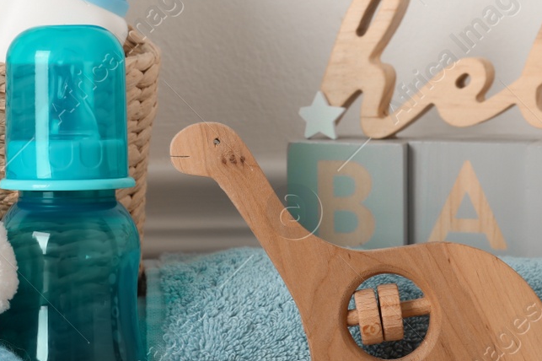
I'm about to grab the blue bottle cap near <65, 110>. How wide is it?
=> 4.3 cm
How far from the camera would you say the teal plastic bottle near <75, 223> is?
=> 51.6 cm
